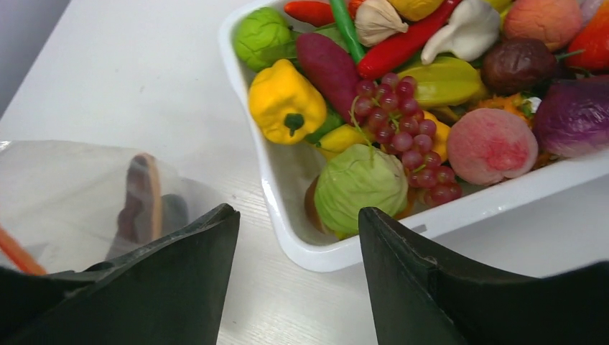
Measured from the fingertips, the cabbage at [362, 181] is 5.9 inches away.
From the fingertips, the distance to the peach at [491, 143] comes to 7.6 inches.
The left/right displacement of the yellow pepper at [288, 111] relative to the tool tip is 0.5 inches left.
In the pointing direction, the distance still to close between the jaws and the yellow pepper at [288, 111] is 6.3 inches.
